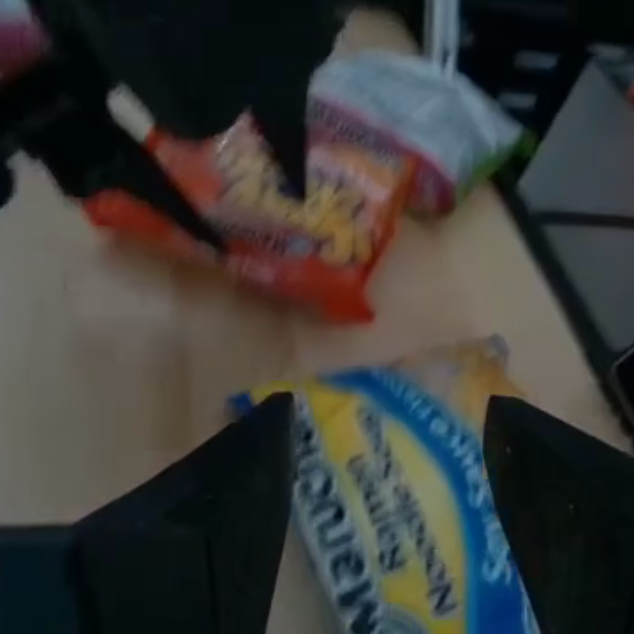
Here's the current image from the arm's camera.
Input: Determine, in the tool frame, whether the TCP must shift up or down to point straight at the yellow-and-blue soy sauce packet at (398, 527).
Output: Down.
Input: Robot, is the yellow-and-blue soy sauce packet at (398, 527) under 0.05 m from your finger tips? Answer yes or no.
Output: No.
